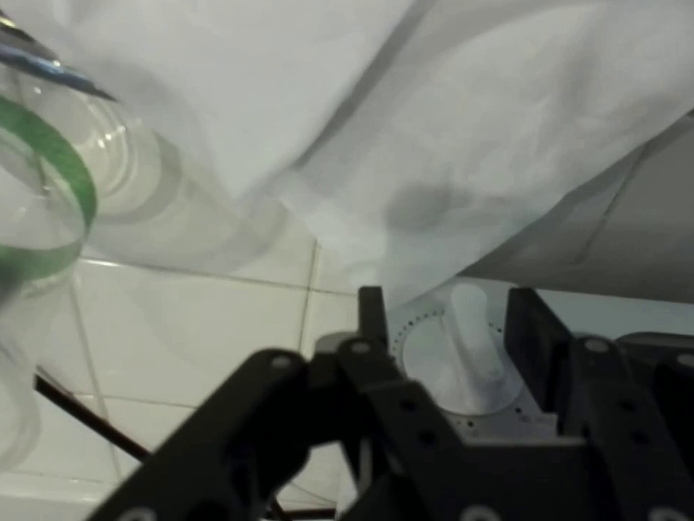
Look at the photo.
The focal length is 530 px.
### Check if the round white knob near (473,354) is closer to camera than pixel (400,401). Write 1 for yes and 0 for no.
0

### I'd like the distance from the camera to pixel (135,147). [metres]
The depth is 0.202 m.

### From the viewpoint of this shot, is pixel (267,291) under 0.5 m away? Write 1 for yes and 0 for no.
1

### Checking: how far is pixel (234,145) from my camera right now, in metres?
I'd say 0.164 m.

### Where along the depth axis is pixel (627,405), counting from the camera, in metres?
Around 0.096 m.

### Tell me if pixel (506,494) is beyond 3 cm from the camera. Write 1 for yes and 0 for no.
1

